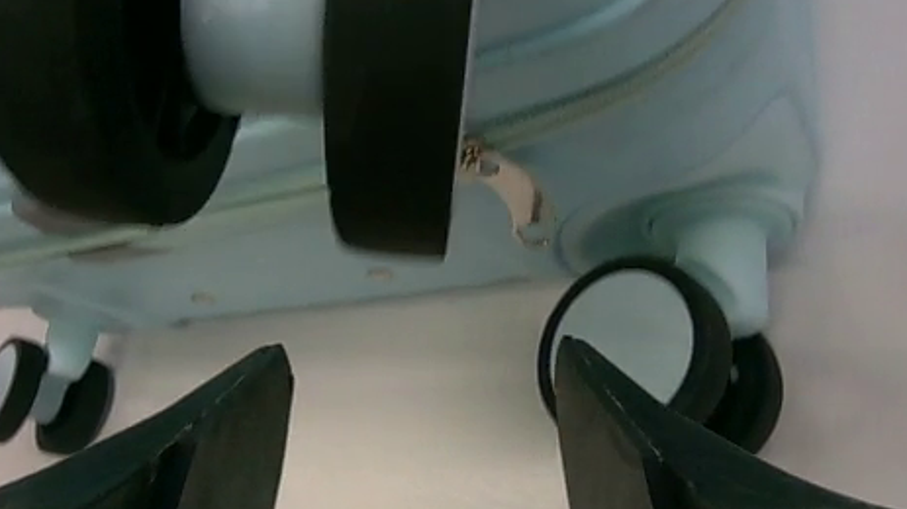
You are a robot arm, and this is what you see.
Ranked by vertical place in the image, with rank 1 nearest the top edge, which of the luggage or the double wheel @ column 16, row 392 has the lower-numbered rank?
The luggage.

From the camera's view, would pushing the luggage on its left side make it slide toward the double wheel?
No.

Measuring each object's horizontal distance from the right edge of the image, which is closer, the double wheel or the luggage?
The luggage.

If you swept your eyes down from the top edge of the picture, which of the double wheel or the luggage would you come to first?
The luggage.

